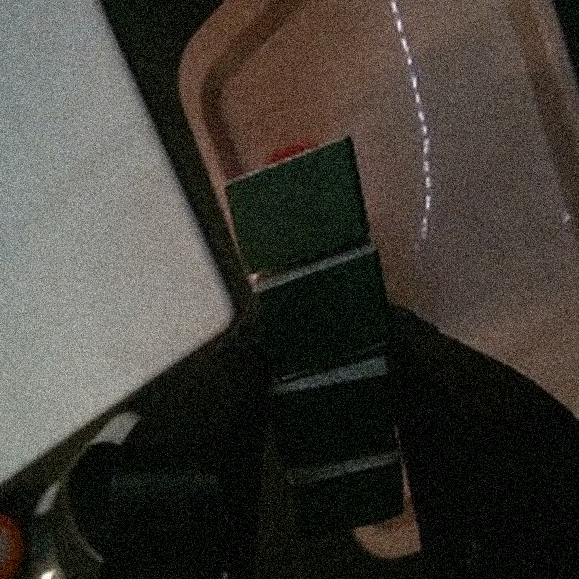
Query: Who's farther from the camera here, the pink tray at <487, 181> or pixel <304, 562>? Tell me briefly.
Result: pixel <304, 562>
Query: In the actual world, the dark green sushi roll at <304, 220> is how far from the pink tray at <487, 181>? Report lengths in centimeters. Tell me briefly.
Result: About 11.8 cm, straight-line.
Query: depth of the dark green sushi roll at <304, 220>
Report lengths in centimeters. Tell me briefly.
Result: The camera is 10.7 cm from the dark green sushi roll at <304, 220>.
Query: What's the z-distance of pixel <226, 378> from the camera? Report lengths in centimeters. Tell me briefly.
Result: Close to 9.7 cm.
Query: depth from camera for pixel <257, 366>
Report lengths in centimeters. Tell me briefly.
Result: Depth: 10.7 cm.
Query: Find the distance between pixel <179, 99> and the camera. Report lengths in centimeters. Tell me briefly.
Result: It's roughly 20.1 cm from the lens.
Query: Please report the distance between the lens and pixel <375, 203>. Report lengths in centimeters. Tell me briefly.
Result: About 19.3 cm from the camera.
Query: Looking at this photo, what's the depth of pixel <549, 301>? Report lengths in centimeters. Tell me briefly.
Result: The depth is 18.7 cm.
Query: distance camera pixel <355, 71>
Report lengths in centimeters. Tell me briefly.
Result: Estimated at 18.5 cm.
